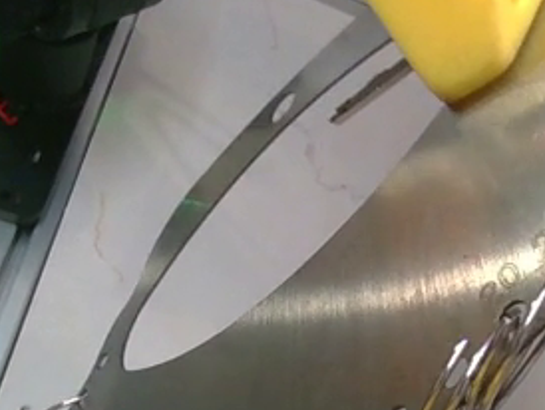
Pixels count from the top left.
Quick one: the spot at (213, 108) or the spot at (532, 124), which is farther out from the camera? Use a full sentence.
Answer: Comparing the spot at (213, 108) and the spot at (532, 124), the more distant object is the spot at (213, 108).
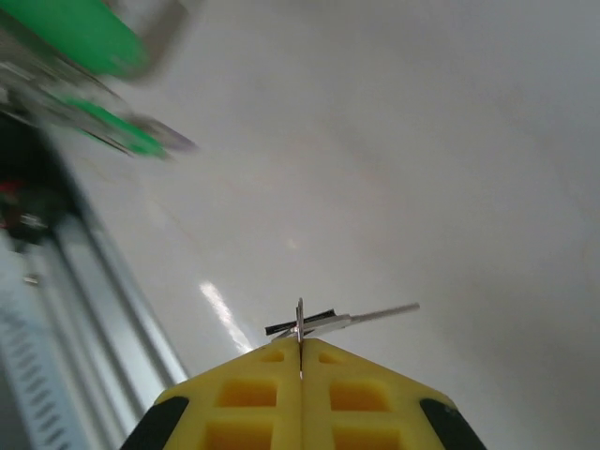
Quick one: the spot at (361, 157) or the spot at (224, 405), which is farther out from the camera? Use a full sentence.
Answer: Comparing the spot at (361, 157) and the spot at (224, 405), the more distant object is the spot at (361, 157).
